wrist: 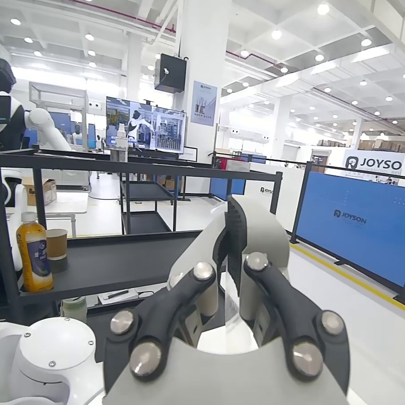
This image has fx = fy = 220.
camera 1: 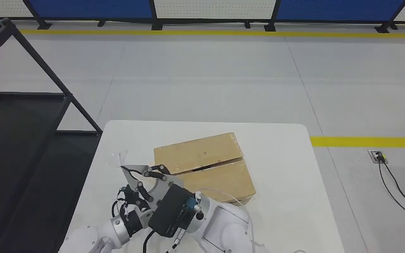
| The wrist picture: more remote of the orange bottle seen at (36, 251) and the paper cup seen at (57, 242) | paper cup |
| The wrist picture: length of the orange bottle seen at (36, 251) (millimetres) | 201 |
